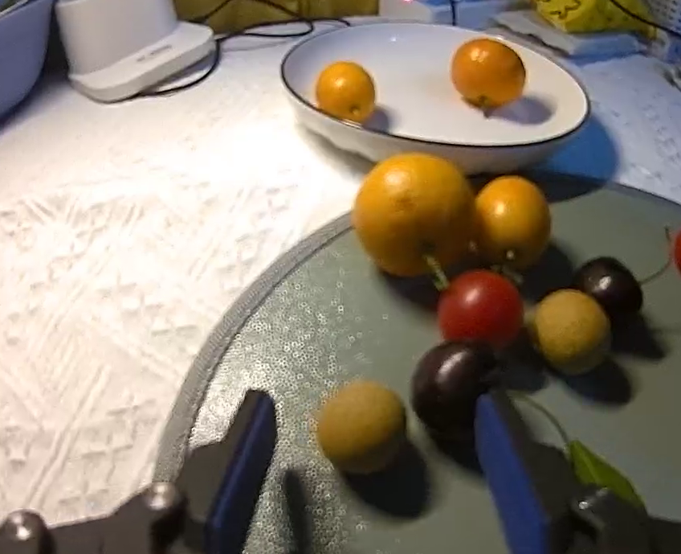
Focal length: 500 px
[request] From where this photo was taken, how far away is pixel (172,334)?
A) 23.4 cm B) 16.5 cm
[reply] B
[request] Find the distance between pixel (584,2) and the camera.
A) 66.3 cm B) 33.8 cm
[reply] B
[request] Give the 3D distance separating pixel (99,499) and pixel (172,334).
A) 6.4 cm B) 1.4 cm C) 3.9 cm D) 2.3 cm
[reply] A
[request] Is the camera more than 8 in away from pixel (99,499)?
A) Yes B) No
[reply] B
